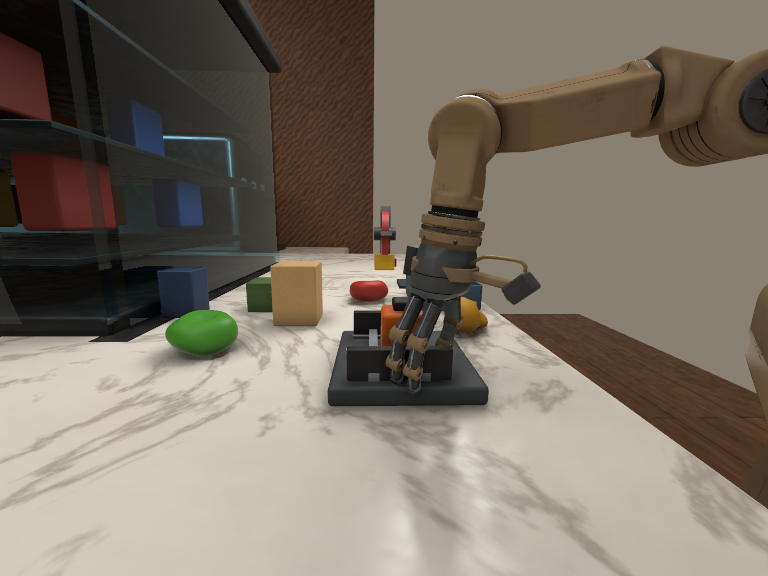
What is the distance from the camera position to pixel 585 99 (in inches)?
10.47

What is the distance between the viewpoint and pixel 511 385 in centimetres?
38.2

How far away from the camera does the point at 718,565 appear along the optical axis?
18.3cm

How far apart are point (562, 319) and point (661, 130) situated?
4.374 metres

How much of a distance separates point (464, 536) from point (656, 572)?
9.9 cm

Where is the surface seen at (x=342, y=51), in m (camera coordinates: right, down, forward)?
(-0.314, -1.790, 2.566)

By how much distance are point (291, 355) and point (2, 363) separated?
351 mm

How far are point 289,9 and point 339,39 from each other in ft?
1.343

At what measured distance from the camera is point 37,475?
0.240 m

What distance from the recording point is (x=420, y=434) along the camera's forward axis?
0.292 meters

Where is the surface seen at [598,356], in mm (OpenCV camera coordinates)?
(1906, 609, 3013)

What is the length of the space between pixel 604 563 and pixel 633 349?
377.1cm

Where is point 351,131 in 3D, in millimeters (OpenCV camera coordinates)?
(-257, -1236, 2677)

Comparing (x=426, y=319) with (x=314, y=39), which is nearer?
(x=426, y=319)

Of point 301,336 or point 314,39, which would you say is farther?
point 314,39

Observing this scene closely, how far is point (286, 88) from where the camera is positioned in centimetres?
260.0

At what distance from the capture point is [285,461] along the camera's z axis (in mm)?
257

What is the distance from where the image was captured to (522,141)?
11.41 inches

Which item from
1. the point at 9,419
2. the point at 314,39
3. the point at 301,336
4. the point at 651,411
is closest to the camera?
the point at 9,419

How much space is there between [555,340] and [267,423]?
3.628 m

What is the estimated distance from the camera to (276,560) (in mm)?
182

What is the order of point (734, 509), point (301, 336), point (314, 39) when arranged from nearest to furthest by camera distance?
point (734, 509)
point (301, 336)
point (314, 39)

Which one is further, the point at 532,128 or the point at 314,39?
the point at 314,39
